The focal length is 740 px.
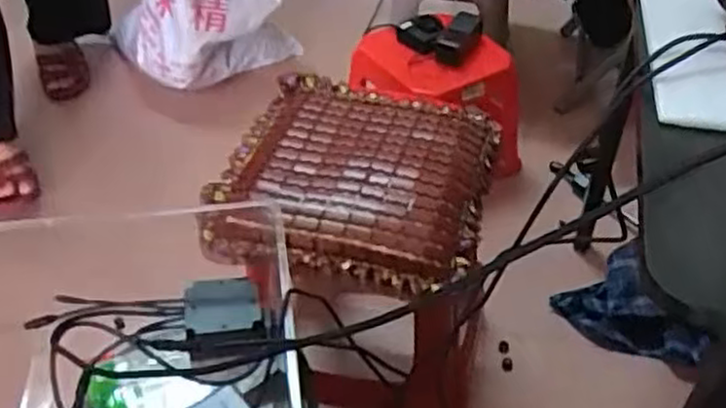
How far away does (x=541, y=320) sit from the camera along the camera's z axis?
1.336 m

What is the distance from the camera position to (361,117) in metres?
1.002

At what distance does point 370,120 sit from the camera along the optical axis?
99.5 cm

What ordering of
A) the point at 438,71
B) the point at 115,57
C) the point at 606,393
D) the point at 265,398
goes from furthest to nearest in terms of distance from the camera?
1. the point at 115,57
2. the point at 438,71
3. the point at 606,393
4. the point at 265,398

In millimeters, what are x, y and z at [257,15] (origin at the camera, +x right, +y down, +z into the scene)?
(-239, -441, 1795)

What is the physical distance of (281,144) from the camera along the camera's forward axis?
0.966m

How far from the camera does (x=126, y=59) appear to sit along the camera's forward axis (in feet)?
6.948

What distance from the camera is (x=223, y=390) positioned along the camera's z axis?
2.597ft

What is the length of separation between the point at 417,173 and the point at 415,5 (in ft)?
3.951

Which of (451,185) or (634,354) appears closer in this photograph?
(451,185)

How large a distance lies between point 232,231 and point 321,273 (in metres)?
0.114

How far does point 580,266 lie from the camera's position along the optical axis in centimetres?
142.6

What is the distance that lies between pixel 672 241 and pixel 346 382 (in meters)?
0.706

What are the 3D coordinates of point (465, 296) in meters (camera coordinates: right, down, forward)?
(0.119, 0.106, 0.851)

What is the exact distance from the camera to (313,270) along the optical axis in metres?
0.872

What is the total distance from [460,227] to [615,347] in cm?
57.2

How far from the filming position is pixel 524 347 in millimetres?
1311

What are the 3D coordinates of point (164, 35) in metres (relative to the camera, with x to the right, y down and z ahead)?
(-0.431, -0.375, 1.744)

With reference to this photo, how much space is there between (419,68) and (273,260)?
66.8 centimetres

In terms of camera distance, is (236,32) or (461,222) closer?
(461,222)

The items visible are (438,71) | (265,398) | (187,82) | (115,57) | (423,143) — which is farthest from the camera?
(115,57)

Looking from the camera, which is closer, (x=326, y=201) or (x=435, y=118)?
(x=326, y=201)

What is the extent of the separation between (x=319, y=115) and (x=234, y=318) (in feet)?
1.007
